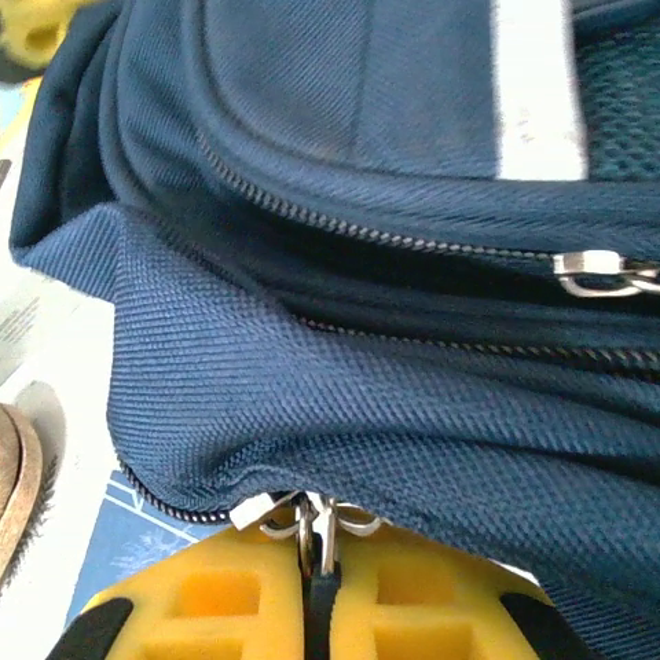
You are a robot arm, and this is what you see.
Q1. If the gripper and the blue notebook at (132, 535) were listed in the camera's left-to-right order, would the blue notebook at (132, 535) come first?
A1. yes

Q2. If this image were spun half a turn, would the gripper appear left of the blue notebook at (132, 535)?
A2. yes

